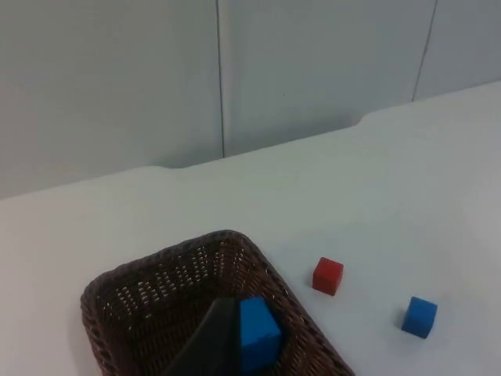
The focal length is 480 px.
[request] If I tell someone standing where the camera is to look left of the small red block @ (x=327, y=273) to find the small blue block @ (x=421, y=311), is that correct advice?
A) no
B) yes
[reply] A) no
[request] Measuring each object's horizontal distance from the right edge of the image, which is farther, the small blue block @ (x=421, y=311) or the big blue block @ (x=260, y=332)?
A) the small blue block
B) the big blue block
[reply] B) the big blue block
